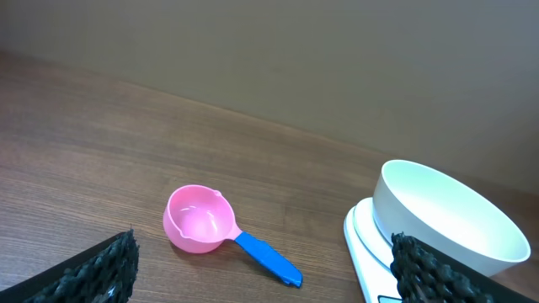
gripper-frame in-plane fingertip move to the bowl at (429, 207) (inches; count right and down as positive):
[9.2, 6.9]
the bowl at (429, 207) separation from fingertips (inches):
15.1
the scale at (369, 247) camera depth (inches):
12.6
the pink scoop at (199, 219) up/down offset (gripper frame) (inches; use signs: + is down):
5.2
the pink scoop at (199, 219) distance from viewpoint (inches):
12.1
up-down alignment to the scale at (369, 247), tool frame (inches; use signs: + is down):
6.7
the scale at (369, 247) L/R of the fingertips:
right
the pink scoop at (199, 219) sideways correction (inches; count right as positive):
-3.1
